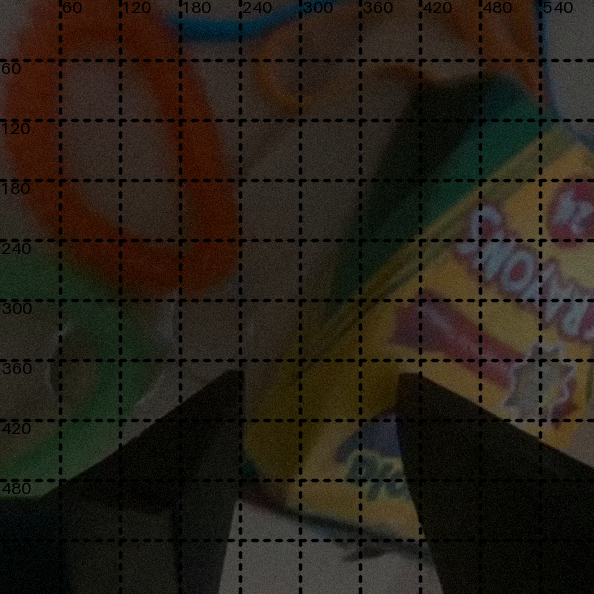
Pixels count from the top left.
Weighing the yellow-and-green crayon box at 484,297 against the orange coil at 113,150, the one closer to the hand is the yellow-and-green crayon box.
